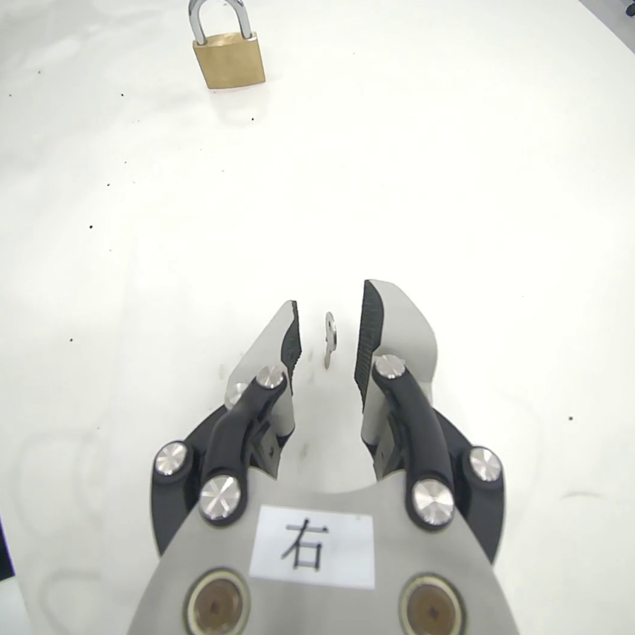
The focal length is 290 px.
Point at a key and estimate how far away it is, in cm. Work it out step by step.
Pixel: (330, 339)
Edges: (330, 361), (331, 313)
Size in pixels = √((331 − 330)² + (361 − 313)²) = 48 px
True size ≈ 2.7 cm
Distance from the camera = focal length × true size / size in pixels = 290 × 2.7 / 48 = 16.3 cm
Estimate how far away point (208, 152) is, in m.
0.20
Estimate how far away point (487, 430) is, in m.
0.14
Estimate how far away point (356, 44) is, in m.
0.23
